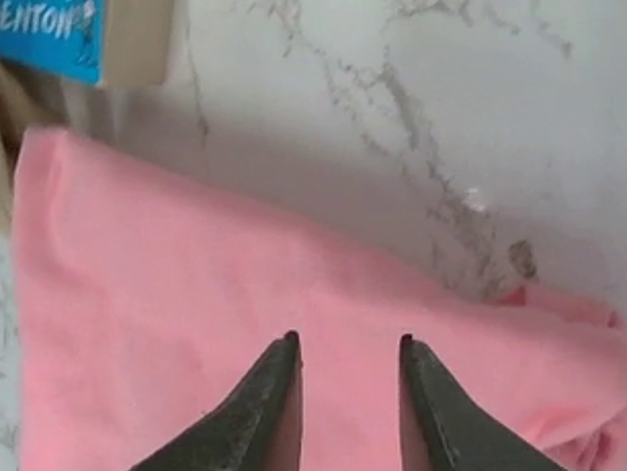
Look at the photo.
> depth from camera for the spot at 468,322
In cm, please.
19.7
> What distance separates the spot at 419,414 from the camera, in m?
0.109
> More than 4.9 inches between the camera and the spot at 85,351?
yes
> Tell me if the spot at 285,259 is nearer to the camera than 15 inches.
yes
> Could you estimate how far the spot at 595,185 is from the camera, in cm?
22.2
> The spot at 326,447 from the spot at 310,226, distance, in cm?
7.0
